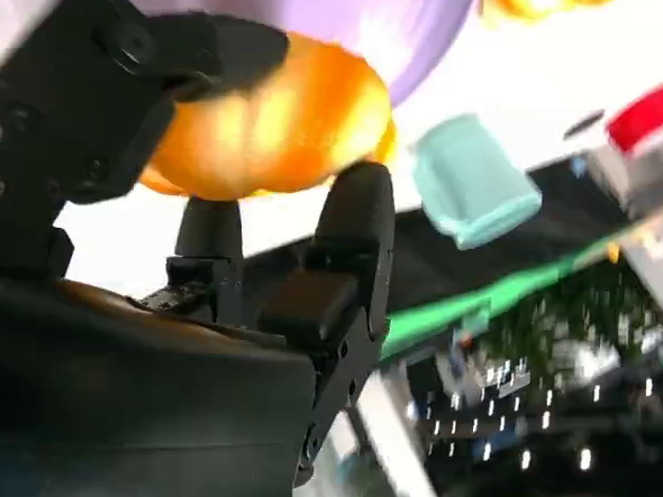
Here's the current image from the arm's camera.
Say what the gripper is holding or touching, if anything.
a shiny orange object

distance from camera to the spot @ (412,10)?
0.23 metres

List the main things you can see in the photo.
black gripper, orange object, purple object, folded light teal cloth, red object, white table

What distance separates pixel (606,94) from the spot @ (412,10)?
0.37 metres

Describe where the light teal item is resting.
The light teal item is on the white table, near its dark edge.

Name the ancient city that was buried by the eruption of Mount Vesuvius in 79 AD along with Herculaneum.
Pompeii

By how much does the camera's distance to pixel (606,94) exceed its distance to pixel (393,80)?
0.22 metres

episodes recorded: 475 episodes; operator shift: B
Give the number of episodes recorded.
475 episodes

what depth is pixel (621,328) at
3.61 metres

